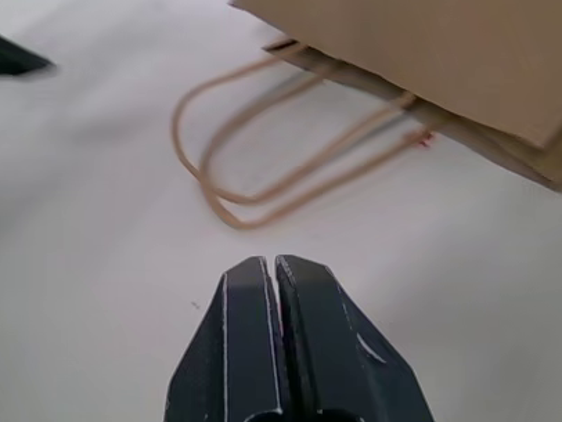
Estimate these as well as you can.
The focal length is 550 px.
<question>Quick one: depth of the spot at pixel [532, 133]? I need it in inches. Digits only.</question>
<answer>7.4</answer>
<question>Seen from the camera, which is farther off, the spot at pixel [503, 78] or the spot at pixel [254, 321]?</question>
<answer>spot at pixel [503, 78]</answer>
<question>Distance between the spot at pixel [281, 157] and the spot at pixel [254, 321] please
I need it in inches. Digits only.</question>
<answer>7.0</answer>
